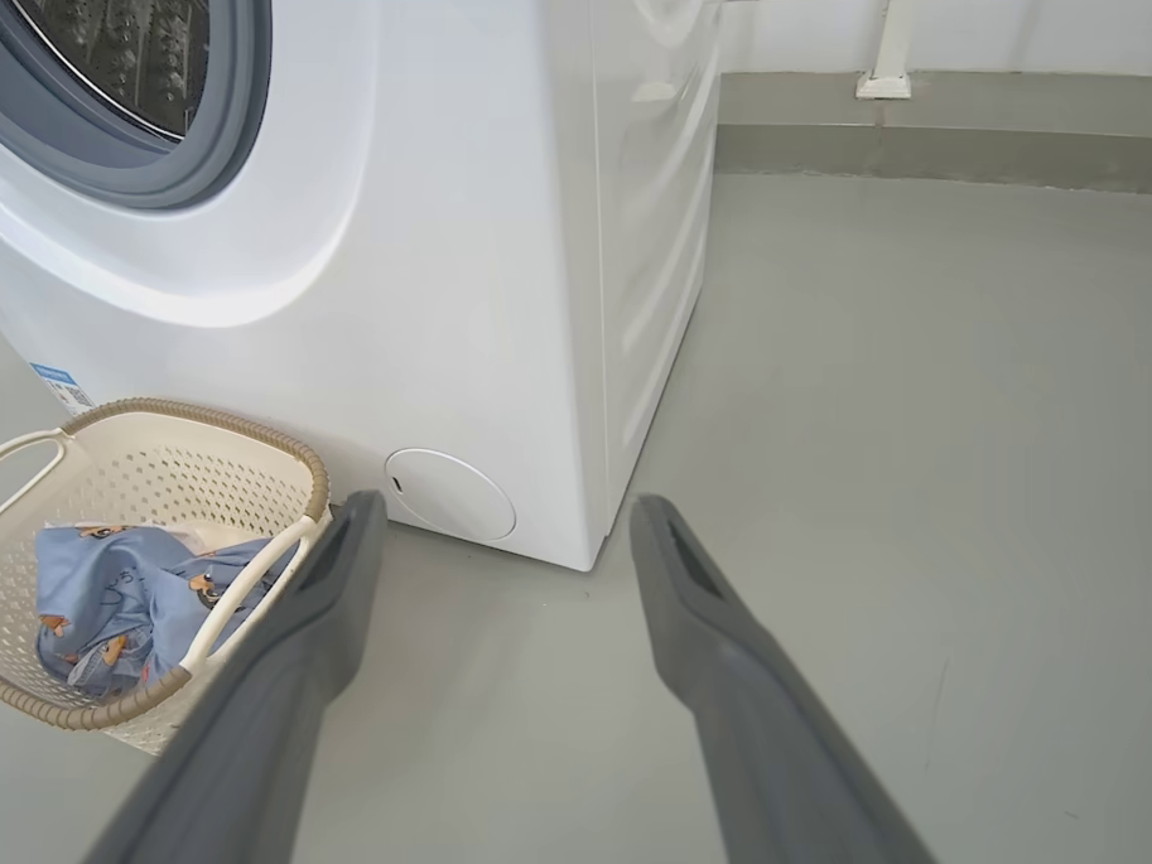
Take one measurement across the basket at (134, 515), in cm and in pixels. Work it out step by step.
Real size ≈ 22.9 cm
Edges: (13, 705), (203, 409)
Apparent size = sqrt((203 - 13)^2 + (705 - 409)^2) = 352 px
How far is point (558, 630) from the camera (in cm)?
43.1
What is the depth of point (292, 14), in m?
0.258
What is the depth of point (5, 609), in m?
0.456
